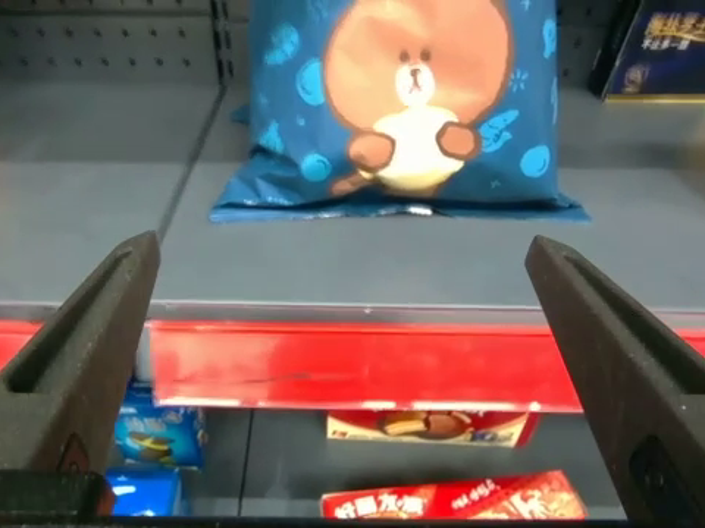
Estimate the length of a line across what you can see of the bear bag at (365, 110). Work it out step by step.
True span: about 14.7 cm
Edge pixels: (250, 110), (557, 110)
Span in the image = 557 - 250 = 307 px
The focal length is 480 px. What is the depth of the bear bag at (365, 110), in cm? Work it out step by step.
Distance = focal length * true span / span in the image = 480 * 14.7 / 307 = 23.0 cm
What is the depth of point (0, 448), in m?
0.065
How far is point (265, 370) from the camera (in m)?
0.209
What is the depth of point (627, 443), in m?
0.082
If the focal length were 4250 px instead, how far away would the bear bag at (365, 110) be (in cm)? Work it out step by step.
Distance = focal length * true span / span in the image = 4250 * 14.7 / 307 = 203.5 cm
